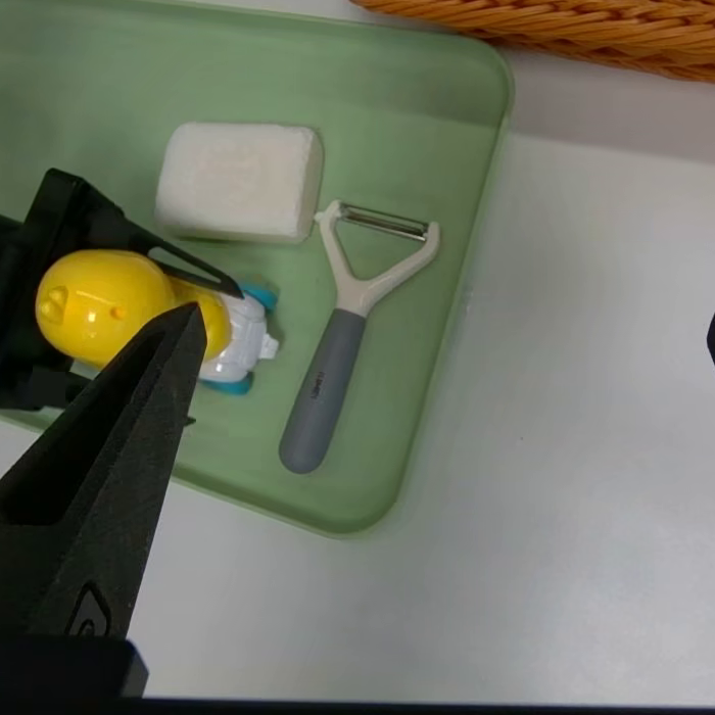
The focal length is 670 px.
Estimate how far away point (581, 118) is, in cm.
34.0
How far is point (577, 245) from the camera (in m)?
0.331
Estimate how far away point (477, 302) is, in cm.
33.9
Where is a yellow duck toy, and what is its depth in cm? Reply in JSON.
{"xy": [96, 305], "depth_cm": 26.0}
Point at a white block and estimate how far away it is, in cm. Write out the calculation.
Position in the image: (239, 182)
Edges: (159, 177), (319, 186)
Size in the image = √((319 - 159)² + (186 - 177)²) = 160 px
Physical size ≈ 8.9 cm
Distance from the camera = focal length × physical size / size in the image = 670 × 8.9 / 160 = 37.3 cm
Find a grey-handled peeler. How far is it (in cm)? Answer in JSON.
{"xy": [341, 348], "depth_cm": 33.3}
